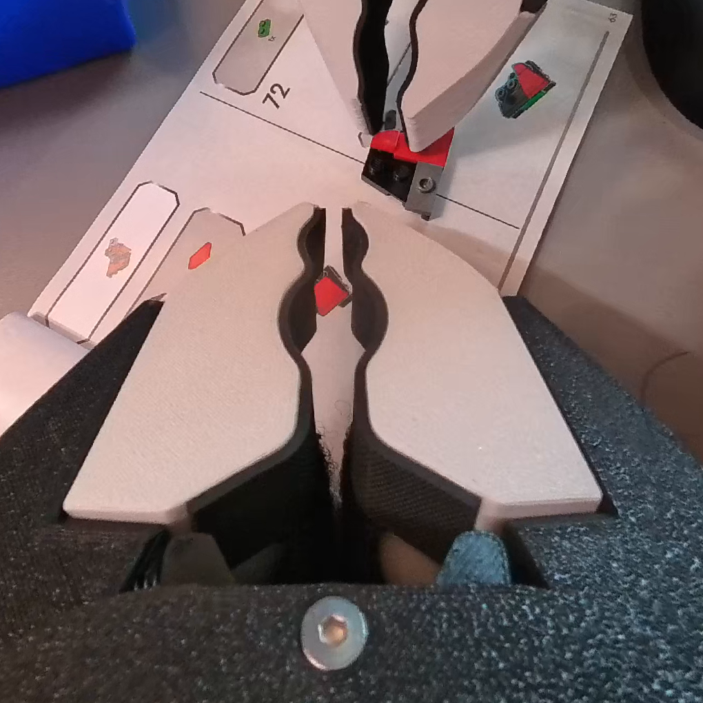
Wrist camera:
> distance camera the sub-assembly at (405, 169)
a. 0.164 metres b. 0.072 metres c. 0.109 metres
a. 0.164 metres
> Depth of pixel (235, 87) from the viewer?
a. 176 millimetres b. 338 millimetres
a. 176 millimetres
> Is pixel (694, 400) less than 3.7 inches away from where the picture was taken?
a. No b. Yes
a. No
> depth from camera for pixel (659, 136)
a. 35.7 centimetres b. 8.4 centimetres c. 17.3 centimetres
c. 17.3 centimetres
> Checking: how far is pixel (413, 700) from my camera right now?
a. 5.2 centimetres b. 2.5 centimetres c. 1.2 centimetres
a. 5.2 centimetres
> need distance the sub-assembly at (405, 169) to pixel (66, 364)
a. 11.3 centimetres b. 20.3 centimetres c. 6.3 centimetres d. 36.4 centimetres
a. 11.3 centimetres
